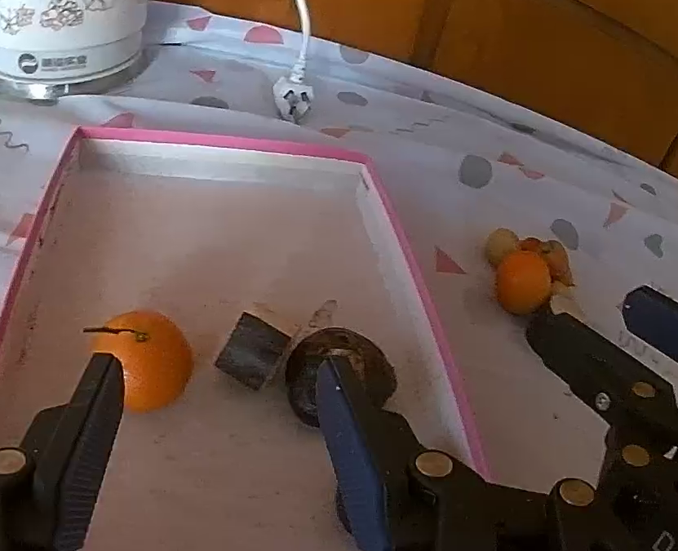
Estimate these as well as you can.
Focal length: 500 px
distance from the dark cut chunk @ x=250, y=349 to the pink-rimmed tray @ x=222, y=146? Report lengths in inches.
6.0 in
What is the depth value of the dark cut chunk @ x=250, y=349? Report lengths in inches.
7.5 in
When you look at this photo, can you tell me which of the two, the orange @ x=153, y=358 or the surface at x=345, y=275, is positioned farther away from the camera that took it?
the surface at x=345, y=275
